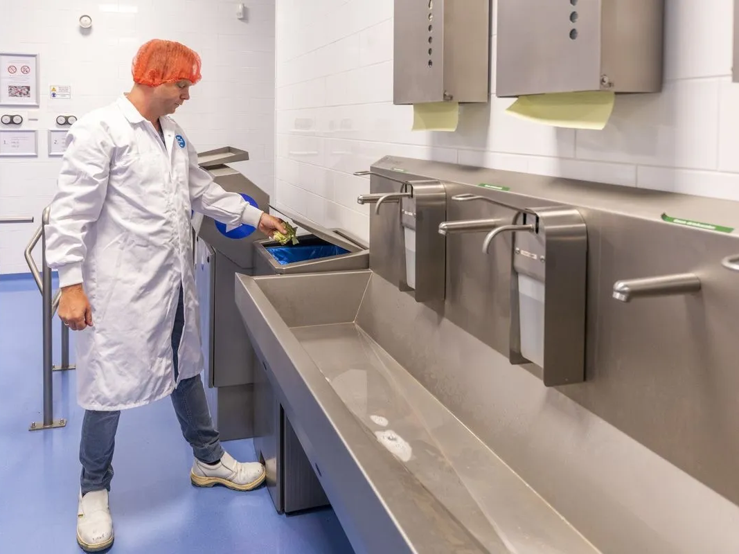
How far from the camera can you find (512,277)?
120 cm

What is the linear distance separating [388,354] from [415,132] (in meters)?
0.66

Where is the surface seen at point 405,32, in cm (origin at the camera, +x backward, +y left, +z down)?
(-176, -9, -63)

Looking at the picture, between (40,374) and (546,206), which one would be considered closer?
(546,206)

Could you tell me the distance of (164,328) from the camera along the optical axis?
2170mm

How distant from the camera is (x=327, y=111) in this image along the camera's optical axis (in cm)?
294

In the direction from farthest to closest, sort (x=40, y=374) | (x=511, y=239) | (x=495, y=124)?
(x=40, y=374) > (x=495, y=124) > (x=511, y=239)

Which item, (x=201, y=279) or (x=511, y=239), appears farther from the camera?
(x=201, y=279)

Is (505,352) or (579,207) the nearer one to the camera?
(579,207)

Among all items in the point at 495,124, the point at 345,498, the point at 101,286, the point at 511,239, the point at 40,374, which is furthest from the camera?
the point at 40,374

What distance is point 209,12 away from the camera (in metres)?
5.74

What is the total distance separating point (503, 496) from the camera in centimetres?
116

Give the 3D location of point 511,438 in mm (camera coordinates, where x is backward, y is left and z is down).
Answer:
(-1270, -263, 300)

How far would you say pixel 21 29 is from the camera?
5.36 metres

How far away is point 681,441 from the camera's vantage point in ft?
2.96

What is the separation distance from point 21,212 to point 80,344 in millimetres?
4070

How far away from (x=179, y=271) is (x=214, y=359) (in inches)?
23.4

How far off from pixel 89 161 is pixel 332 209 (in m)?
1.11

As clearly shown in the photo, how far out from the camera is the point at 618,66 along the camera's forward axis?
102 centimetres

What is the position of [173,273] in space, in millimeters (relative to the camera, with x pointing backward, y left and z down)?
(-2169, 629, -12)

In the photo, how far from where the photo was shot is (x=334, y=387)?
1626 millimetres

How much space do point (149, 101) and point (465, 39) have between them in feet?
3.66

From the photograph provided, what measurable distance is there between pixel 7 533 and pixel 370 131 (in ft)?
5.74
